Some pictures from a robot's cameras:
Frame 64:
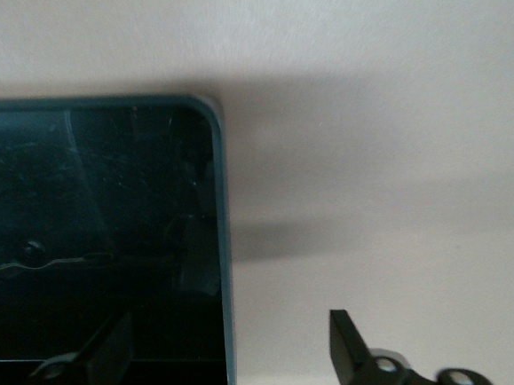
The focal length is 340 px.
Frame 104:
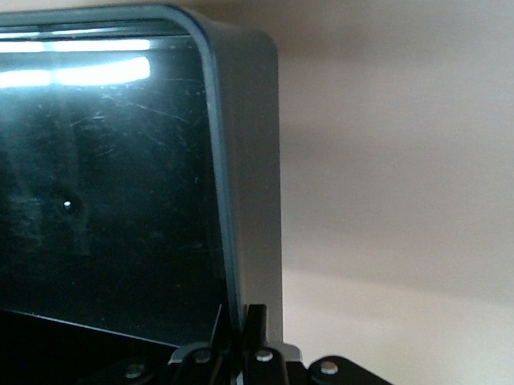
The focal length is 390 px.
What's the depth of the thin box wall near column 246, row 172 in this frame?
Roughly 0.141 m.
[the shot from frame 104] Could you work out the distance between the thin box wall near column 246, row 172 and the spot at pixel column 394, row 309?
Close to 0.311 m.
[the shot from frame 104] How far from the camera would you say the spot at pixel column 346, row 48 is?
The camera is 0.267 m from the spot at pixel column 346, row 48.
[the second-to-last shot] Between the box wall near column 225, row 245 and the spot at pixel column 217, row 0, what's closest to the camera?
That would be the spot at pixel column 217, row 0.
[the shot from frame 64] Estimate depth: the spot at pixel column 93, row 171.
0.230 m.
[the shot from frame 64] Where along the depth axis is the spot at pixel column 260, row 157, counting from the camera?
0.233 m or so.
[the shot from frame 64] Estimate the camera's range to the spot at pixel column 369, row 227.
0.251 m.
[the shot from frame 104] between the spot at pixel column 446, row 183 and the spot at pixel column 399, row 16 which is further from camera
The spot at pixel column 446, row 183, by depth.
